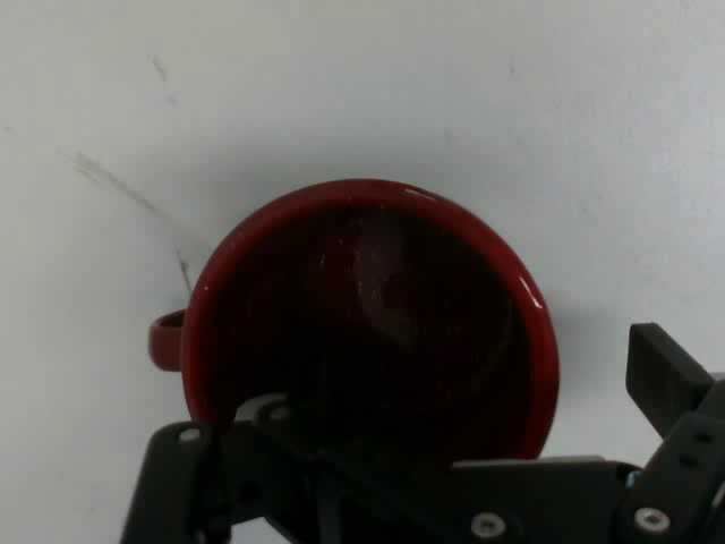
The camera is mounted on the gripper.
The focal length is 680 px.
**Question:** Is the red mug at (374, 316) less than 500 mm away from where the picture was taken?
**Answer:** Yes

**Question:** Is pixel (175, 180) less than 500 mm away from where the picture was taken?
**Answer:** Yes

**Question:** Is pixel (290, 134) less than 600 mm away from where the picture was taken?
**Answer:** Yes

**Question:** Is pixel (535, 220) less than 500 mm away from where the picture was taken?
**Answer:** Yes

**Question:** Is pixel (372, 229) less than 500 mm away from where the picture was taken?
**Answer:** Yes

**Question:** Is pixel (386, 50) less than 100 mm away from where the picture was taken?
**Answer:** No

